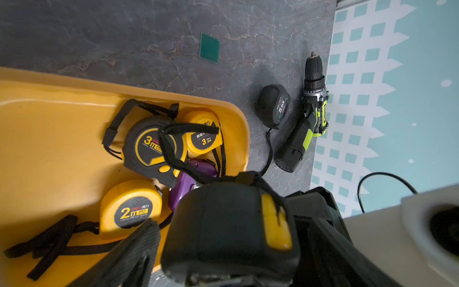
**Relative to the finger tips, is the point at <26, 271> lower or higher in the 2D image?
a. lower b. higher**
a. lower

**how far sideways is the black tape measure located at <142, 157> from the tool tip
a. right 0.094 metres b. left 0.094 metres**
b. left 0.094 metres

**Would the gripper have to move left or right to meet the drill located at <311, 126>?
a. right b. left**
a. right

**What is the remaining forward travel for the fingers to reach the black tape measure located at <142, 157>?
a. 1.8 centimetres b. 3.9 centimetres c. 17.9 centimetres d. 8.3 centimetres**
d. 8.3 centimetres

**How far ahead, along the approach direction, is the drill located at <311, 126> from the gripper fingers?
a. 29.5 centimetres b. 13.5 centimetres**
a. 29.5 centimetres

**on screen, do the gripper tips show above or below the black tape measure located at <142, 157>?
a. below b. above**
a. below

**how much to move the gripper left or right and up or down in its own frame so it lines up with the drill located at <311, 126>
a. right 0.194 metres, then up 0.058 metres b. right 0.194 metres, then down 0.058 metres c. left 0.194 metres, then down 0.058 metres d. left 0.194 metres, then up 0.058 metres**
b. right 0.194 metres, then down 0.058 metres

